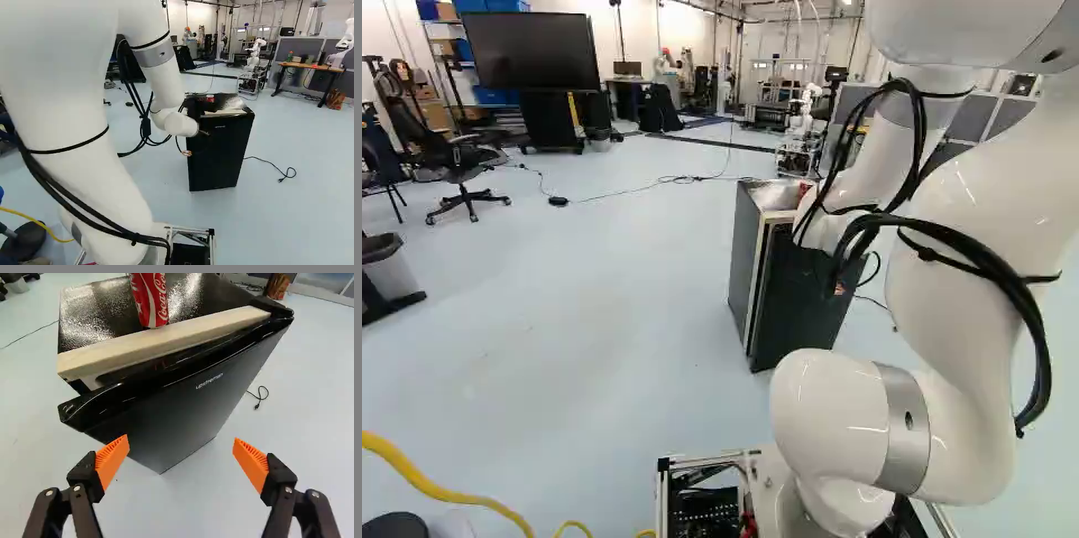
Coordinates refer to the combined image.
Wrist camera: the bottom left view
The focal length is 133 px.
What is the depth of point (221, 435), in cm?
101.6
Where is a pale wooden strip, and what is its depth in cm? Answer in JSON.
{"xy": [161, 341], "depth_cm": 23.9}
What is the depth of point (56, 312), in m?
1.85
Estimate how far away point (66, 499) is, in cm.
10.5
